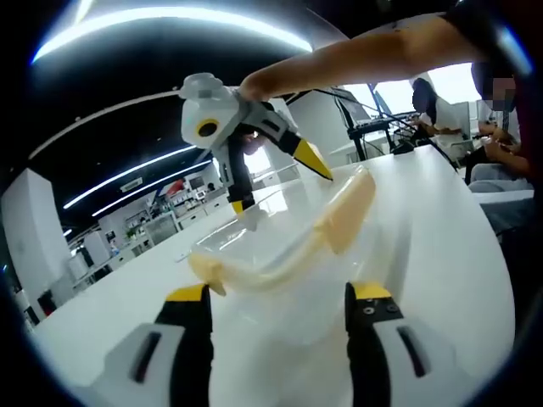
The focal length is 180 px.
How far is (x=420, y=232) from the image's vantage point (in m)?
0.156

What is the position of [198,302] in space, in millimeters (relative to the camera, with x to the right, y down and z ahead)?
(-41, 53, 79)

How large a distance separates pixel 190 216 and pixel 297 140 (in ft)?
7.897

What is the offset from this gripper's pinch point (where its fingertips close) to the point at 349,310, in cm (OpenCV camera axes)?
(4.1, 0.5, -5.0)

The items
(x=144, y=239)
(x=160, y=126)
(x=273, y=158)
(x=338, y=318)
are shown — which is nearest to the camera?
(x=338, y=318)

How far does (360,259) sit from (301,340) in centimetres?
11.0

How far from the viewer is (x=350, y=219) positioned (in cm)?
13.0

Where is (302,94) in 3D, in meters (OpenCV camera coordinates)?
(0.847, -3.414, 4.862)

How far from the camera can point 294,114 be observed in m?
5.343

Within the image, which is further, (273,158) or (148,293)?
(273,158)

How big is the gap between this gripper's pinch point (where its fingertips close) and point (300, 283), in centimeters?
7.7

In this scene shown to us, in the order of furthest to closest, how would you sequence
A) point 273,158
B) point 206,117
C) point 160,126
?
point 273,158 → point 160,126 → point 206,117

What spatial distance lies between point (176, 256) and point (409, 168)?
728 millimetres

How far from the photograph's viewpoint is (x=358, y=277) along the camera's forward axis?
151 mm

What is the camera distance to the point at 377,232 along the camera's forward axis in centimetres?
20.5

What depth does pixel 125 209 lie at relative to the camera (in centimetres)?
474.6

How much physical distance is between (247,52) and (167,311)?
338.6 centimetres

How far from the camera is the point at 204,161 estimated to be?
5799 millimetres

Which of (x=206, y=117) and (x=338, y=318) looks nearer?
(x=338, y=318)

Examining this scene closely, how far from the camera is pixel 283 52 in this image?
8.363 ft

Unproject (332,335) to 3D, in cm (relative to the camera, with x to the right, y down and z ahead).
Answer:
(4.3, 10.0, 10.3)

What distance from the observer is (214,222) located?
2.529ft

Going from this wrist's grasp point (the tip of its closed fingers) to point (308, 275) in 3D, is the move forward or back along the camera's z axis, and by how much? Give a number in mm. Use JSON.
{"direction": "forward", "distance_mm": 68}

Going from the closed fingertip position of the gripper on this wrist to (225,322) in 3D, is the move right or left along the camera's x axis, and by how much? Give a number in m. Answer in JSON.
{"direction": "left", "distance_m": 0.052}

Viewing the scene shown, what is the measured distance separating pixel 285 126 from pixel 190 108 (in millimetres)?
118

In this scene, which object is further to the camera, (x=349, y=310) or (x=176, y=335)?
(x=349, y=310)

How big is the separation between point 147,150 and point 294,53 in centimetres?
407.1
